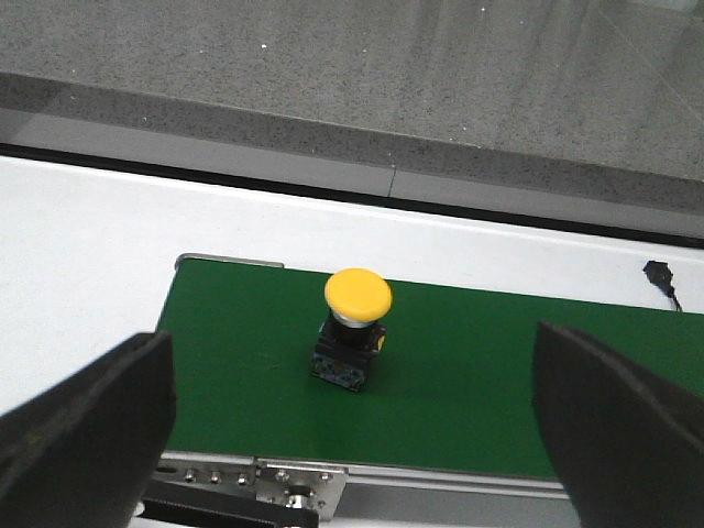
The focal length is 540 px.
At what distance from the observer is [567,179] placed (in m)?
0.580

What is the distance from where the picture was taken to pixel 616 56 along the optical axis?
0.834m

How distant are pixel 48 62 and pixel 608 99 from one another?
25.50 inches

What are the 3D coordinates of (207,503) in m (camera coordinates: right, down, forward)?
(-0.079, 0.141, 0.296)

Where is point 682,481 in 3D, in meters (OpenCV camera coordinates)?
(0.039, 0.028, 0.064)

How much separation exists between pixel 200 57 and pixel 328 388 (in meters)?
0.421

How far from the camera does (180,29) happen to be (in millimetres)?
650

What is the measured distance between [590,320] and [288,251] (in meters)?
0.276

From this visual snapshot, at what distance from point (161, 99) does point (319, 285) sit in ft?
0.860

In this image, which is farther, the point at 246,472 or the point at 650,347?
the point at 650,347

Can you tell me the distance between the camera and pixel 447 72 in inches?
27.07

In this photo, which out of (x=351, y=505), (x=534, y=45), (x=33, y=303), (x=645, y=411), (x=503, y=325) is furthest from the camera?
(x=534, y=45)

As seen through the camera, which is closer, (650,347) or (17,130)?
(650,347)

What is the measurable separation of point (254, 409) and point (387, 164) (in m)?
0.323

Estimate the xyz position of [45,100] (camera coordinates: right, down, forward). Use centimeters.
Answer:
(-30.0, -13.7, 53.5)

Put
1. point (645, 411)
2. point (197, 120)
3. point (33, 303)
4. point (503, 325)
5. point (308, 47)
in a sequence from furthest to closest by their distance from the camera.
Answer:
point (308, 47)
point (197, 120)
point (33, 303)
point (503, 325)
point (645, 411)

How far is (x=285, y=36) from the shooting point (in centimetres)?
68.5

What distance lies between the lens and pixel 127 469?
0.088 metres

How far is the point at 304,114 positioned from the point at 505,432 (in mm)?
351

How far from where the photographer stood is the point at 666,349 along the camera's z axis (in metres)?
0.418

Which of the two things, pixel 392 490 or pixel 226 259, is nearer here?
pixel 392 490

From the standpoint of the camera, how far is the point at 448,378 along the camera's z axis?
365 millimetres

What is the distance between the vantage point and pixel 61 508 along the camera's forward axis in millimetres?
70
